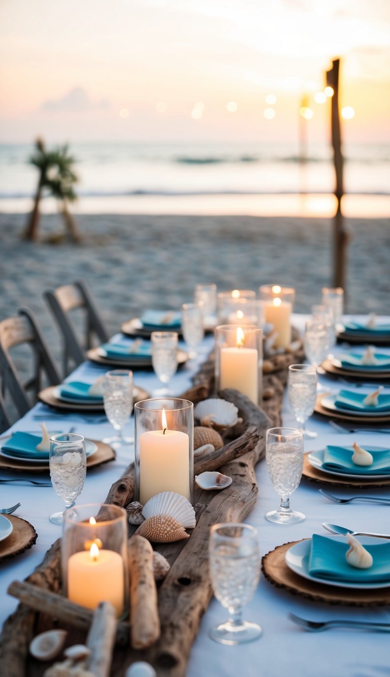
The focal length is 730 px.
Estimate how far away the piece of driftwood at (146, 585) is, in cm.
92.6
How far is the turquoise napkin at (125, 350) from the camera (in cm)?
265.2
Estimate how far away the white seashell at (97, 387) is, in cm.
212.5
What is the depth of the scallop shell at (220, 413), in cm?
172.8
